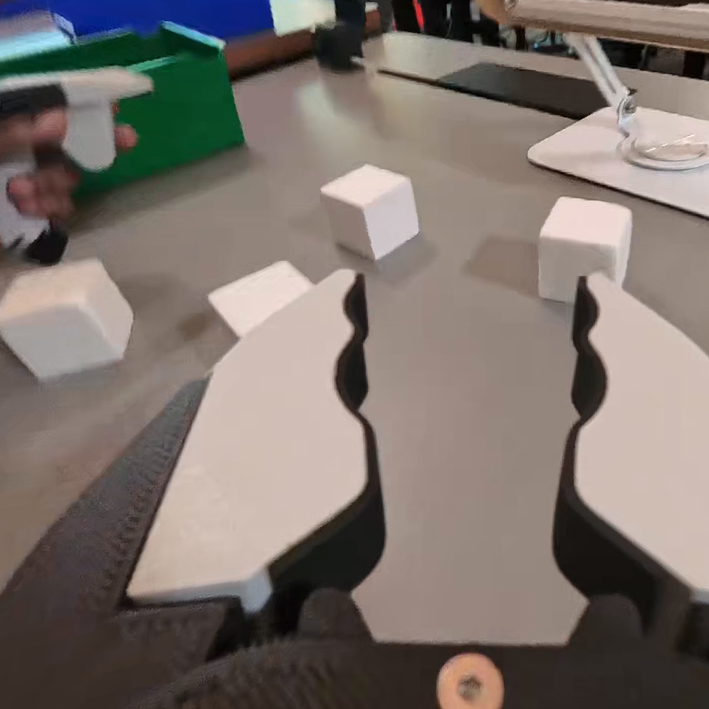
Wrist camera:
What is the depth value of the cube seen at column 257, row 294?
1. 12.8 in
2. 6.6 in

1

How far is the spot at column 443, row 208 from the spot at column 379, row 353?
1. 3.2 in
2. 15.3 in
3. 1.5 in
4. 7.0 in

4

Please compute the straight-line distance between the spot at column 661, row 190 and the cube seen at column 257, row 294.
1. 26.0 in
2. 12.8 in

2

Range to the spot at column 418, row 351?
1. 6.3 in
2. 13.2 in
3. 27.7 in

2

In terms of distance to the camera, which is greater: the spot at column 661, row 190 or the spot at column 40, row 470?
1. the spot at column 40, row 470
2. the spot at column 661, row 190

2

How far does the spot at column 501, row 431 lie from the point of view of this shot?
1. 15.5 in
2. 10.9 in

2

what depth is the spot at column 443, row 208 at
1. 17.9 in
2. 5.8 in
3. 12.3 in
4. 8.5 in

1

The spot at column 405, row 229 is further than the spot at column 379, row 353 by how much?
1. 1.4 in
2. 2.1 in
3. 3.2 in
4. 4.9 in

3

